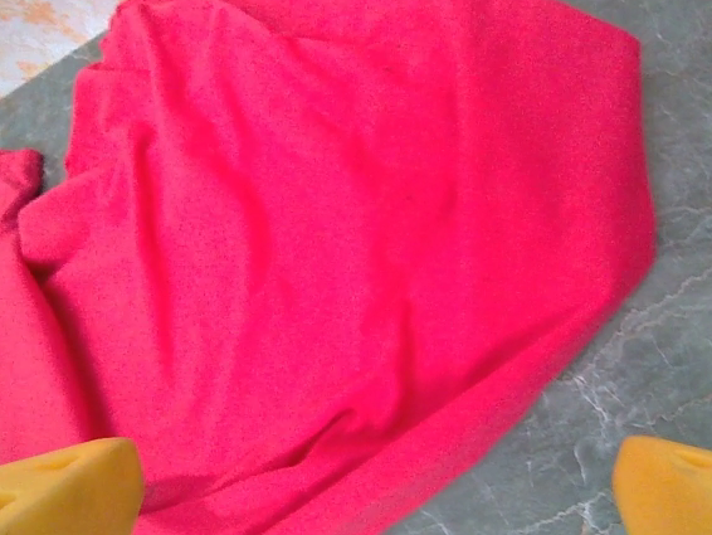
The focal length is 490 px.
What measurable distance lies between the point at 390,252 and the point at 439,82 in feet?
0.264

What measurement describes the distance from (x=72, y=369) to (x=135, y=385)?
1.92 inches

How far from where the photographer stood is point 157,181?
0.302 m

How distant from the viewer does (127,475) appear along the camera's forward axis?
0.297 ft

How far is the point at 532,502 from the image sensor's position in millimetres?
175

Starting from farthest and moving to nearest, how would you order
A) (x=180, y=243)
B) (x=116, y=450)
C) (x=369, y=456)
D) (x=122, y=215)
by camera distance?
1. (x=122, y=215)
2. (x=180, y=243)
3. (x=369, y=456)
4. (x=116, y=450)

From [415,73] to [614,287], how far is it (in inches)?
5.18

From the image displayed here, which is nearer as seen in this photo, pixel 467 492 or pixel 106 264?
pixel 467 492

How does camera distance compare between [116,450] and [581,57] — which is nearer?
[116,450]

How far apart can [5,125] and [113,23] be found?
187mm

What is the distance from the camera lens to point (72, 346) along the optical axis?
0.325 m

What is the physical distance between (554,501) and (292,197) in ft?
0.590

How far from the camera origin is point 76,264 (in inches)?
13.38

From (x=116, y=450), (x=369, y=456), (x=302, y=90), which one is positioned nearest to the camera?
(x=116, y=450)

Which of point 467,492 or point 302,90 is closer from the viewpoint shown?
point 467,492

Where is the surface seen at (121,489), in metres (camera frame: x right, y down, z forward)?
(-0.042, 0.040, 0.088)

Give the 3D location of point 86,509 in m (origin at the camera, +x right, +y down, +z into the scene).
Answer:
(-0.043, 0.038, 0.079)

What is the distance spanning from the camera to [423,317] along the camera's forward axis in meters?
0.208

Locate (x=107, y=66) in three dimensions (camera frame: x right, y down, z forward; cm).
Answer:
(-17.0, -13.8, 34.3)

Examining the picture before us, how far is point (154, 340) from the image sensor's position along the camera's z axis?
0.291 m

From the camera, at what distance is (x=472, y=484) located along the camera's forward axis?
187 mm

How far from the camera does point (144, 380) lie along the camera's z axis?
0.970 ft

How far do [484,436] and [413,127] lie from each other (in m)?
0.137
